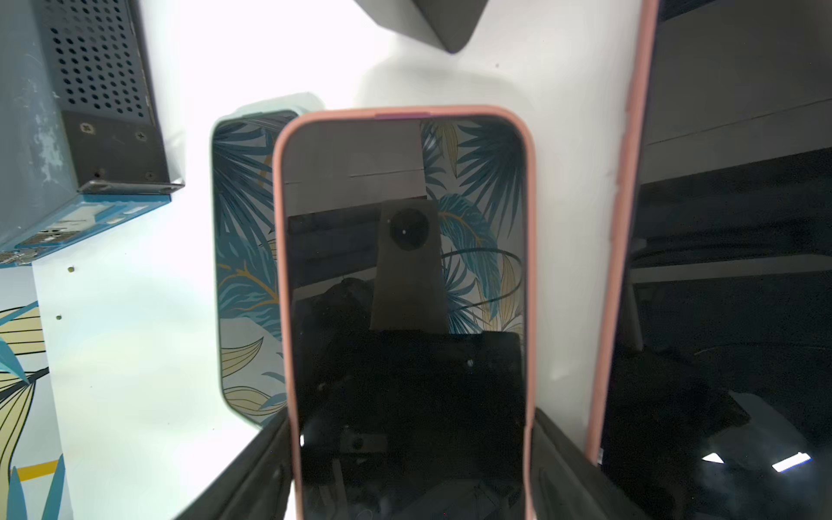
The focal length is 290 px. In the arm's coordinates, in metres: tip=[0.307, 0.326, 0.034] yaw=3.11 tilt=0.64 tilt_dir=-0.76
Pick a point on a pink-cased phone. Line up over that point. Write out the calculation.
Pink-cased phone: pixel (404, 224)
Spot straight below the gripper: (411, 422)
Error right in the picture ≈ 0.001 m
Error up in the picture ≈ 0.059 m
Picture right, in the arm's axes = (cos(yaw), sin(yaw)) = (cos(3.11), sin(3.11)) = (-1.000, 0.032)
Picture up, in the arm's axes = (-sin(yaw), cos(yaw)) = (-0.032, -1.000)
Move = error right × picture right + error up × picture up = 0.001 × (-1.000, 0.032) + 0.059 × (-0.032, -1.000) = (-0.003, -0.059) m
Goal = tip + move = (0.307, 0.326) + (-0.003, -0.059) = (0.304, 0.267) m
Length of the move = √((-0.003)² + (-0.059)²) = 0.059 m
Lined up before the move (within 0.02 m)? 0.059 ≥ 0.02, so no
